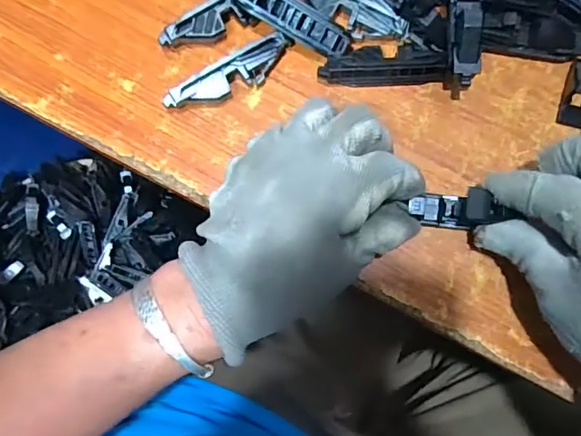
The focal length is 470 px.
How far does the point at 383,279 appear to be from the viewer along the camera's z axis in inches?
10.90

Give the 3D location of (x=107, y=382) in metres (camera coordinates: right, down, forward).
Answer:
(-0.089, 0.080, 0.231)

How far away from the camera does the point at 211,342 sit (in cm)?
23.2

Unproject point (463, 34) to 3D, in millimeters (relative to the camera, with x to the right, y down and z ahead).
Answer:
(98, -103, 268)

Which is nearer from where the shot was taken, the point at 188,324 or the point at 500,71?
the point at 188,324

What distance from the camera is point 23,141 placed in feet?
2.46

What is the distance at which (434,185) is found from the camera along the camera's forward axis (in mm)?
290

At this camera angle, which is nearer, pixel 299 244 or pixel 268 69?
pixel 299 244

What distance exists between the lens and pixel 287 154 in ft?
0.77

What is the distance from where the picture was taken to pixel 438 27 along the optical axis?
29.2 cm

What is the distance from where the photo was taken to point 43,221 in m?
0.72

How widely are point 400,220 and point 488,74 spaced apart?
4.53 inches

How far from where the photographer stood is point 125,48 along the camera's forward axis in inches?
12.08

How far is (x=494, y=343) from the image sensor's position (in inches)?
10.60

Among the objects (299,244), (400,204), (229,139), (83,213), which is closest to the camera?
(299,244)

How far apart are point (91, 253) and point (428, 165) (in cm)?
57.5

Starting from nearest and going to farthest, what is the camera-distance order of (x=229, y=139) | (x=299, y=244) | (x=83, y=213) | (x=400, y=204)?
(x=299, y=244)
(x=400, y=204)
(x=229, y=139)
(x=83, y=213)

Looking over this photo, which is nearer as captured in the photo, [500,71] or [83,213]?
[500,71]

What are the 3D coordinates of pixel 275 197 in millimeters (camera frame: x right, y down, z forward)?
(-7, -10, 224)

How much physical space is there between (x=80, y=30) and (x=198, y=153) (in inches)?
4.32

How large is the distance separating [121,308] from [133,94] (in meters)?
0.14

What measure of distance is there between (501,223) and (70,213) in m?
0.64

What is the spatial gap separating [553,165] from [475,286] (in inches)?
3.15
